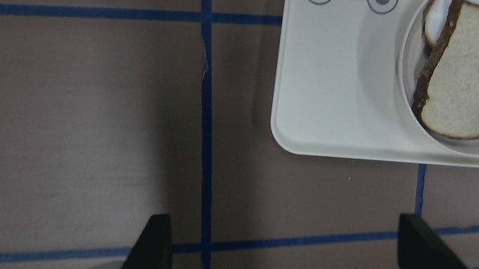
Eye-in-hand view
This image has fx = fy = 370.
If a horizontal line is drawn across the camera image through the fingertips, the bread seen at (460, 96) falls above it.
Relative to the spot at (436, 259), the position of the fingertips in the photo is higher.
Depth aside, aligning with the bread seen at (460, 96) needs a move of 19.7cm to the right and 2.6cm up.
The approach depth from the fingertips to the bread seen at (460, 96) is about 22.4cm.
